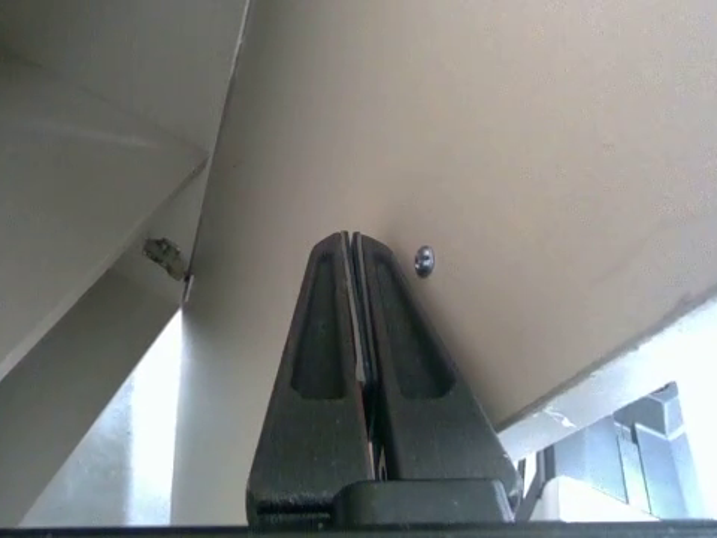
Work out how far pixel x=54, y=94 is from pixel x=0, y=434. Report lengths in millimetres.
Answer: Around 349mm.
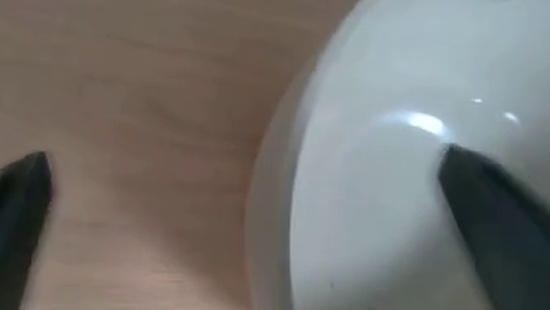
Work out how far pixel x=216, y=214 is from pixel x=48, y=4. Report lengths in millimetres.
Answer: Around 74mm.
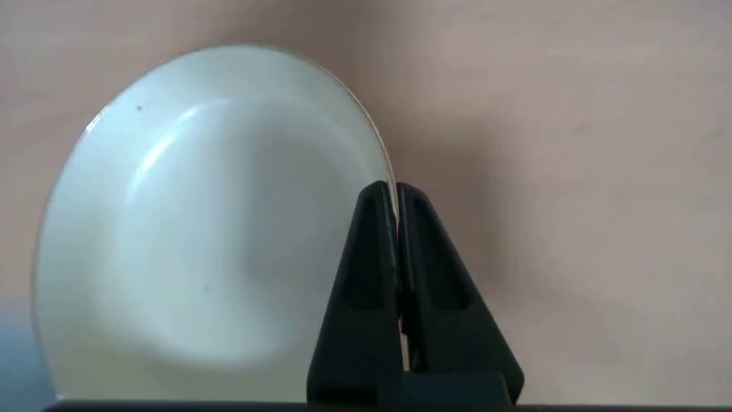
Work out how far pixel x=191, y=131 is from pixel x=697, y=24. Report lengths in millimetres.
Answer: Around 207mm.
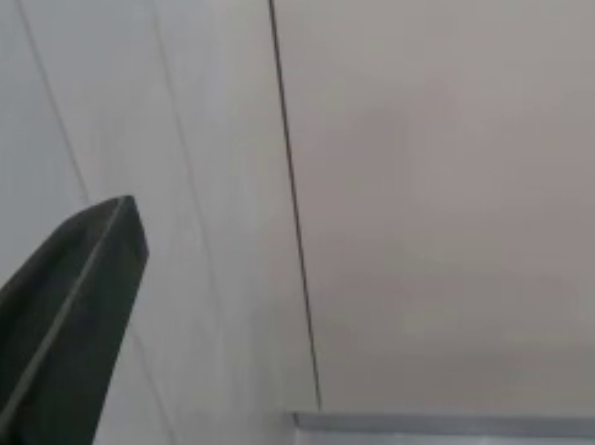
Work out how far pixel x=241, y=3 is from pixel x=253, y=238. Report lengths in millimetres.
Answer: Around 178mm.
